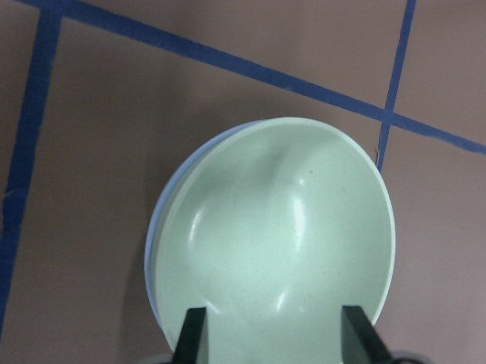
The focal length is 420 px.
Lining up the fingers on the green bowl seen at <286, 241> means moving them 16 mm right and 3 mm up.
The distance between the lens and the green bowl seen at <286, 241> is 276 mm.
